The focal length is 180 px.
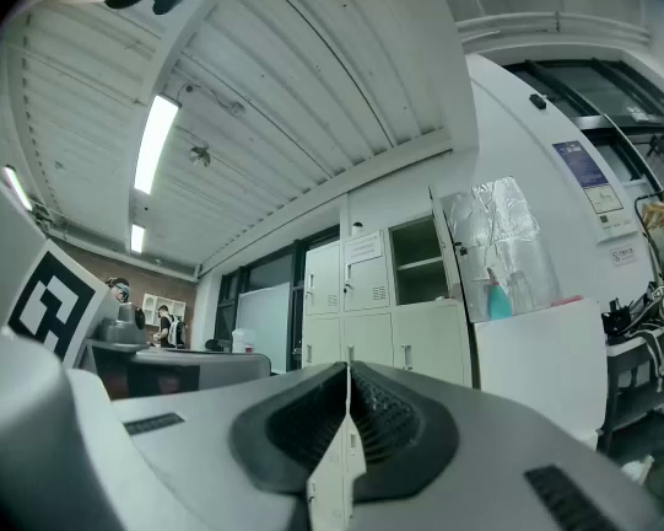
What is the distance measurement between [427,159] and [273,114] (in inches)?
55.20

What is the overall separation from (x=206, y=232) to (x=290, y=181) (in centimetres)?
204.9

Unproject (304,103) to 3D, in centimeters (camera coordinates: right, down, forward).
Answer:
(-23.9, -128.5, 121.0)

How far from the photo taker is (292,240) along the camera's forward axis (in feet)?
8.921

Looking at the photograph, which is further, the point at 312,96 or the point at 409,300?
the point at 312,96

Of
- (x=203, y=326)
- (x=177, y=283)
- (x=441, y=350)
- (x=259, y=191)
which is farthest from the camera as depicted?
(x=177, y=283)

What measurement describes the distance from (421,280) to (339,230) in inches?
56.44

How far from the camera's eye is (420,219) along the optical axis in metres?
0.856

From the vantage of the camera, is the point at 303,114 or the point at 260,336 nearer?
the point at 303,114

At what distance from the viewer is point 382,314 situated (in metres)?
0.831

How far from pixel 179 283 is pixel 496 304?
585.5cm

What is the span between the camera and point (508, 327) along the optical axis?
18.63 inches

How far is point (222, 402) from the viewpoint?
2.18 inches

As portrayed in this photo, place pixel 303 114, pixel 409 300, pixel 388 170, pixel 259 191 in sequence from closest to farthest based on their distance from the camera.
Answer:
pixel 409 300 → pixel 303 114 → pixel 388 170 → pixel 259 191

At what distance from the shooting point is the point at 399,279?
0.899 meters

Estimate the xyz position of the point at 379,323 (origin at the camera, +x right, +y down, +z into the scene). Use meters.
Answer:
(0.221, 0.273, 0.824)

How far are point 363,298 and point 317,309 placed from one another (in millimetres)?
320

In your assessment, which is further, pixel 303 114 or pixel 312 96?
pixel 303 114

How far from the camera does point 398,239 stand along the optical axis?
1025 mm

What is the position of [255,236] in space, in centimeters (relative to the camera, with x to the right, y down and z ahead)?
(-118.9, -44.8, 279.7)

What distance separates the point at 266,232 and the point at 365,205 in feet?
5.093

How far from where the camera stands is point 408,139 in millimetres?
1453

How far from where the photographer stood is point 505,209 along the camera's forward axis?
2.134 feet
